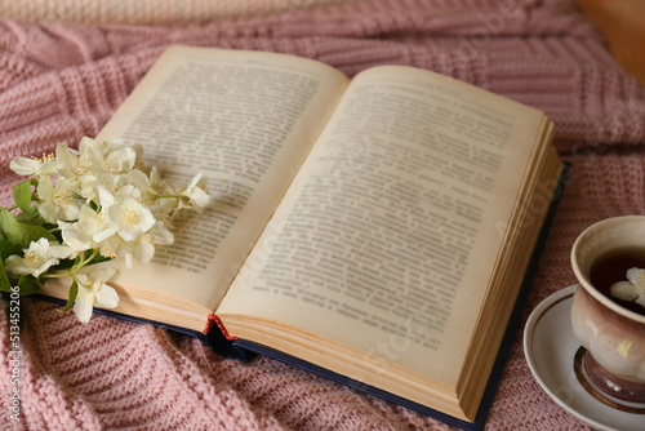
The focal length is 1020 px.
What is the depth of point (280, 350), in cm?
52.9
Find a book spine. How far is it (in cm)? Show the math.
Pixel: (223, 341)
Edges: (207, 324), (247, 361)
Size in pixels = sqrt((247 - 207)^2 + (361 - 324)^2) = 54 px
Actual size ≈ 2.9 cm
Depth = focal length * actual size / size in pixels = 1020 * 2.9 / 54 = 54.8 cm
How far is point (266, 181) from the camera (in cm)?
57.4
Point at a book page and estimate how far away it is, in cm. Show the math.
Pixel: (394, 223)
Edges: (301, 352), (486, 92)
Size in pixels = sqrt((486 - 301)^2 + (352 - 92)^2) = 319 px
Actual size ≈ 17.3 cm
Depth = focal length * actual size / size in pixels = 1020 * 17.3 / 319 = 55.3 cm
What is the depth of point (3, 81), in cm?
66.1
